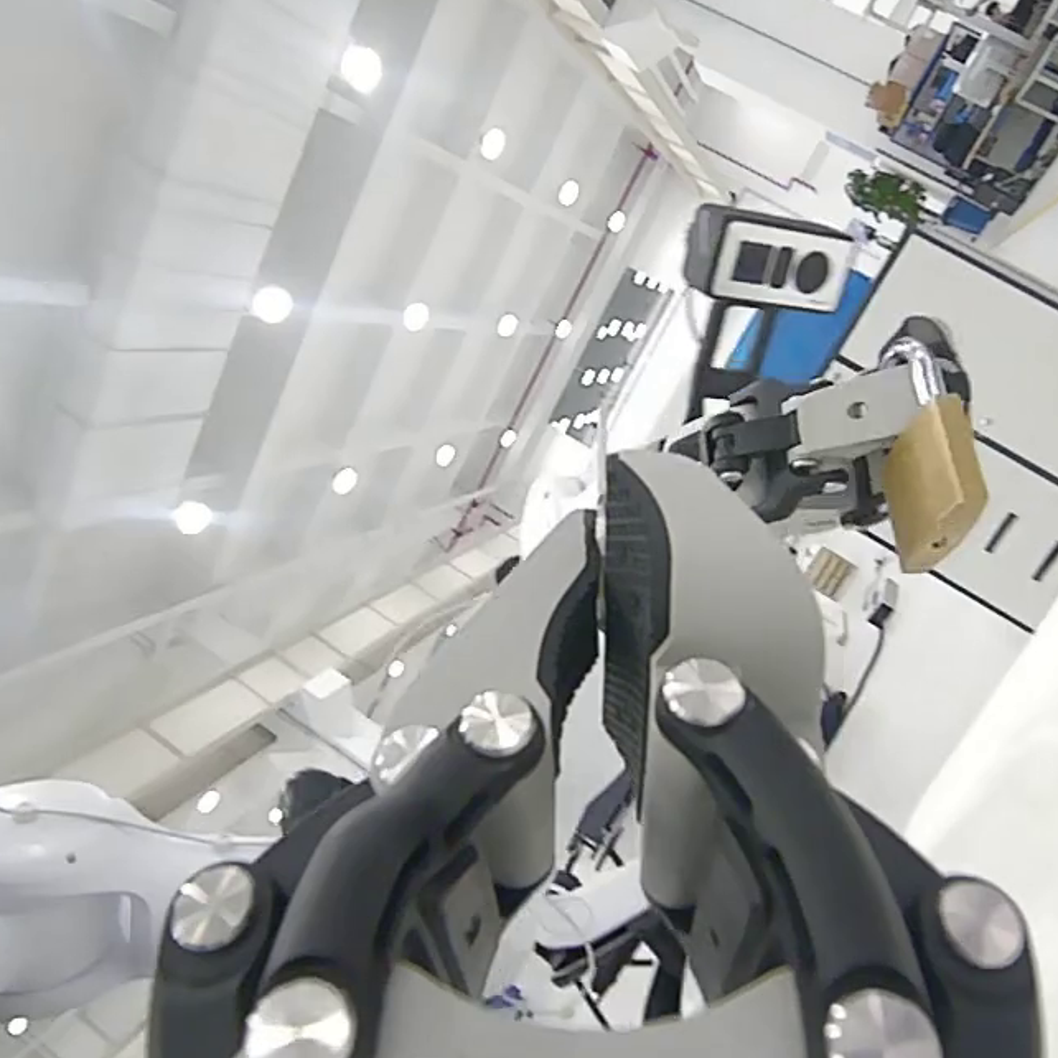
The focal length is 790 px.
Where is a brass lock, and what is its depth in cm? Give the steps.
Location: (936, 495)
Opposite edges: (918, 411), (949, 551)
Size in the image = √((949 - 918)² + (551 - 411)²) = 143 px
True size ≈ 4.0 cm
Distance from the camera = focal length · true size / size in the image = 790 · 4.0 / 143 = 22.1 cm
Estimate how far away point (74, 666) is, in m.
4.243
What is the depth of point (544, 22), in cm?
494.5
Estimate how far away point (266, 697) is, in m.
5.646
